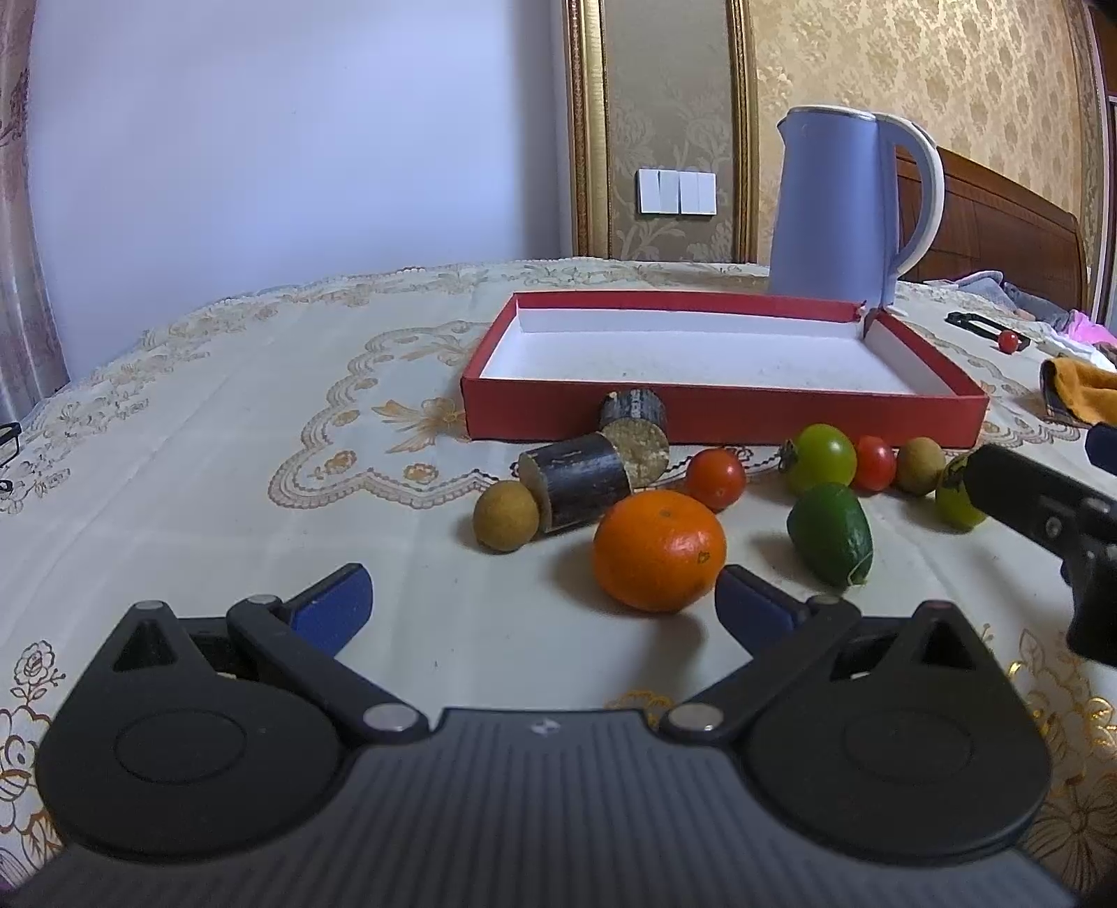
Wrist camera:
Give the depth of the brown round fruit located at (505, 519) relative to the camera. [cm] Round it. 19 centimeters
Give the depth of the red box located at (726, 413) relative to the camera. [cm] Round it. 25 centimeters
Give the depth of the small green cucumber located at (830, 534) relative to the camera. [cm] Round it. 17 centimeters
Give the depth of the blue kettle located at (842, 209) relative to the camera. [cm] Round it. 43 centimeters
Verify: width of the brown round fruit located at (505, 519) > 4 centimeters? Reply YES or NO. NO
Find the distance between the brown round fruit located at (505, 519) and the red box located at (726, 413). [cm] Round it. 13 centimeters
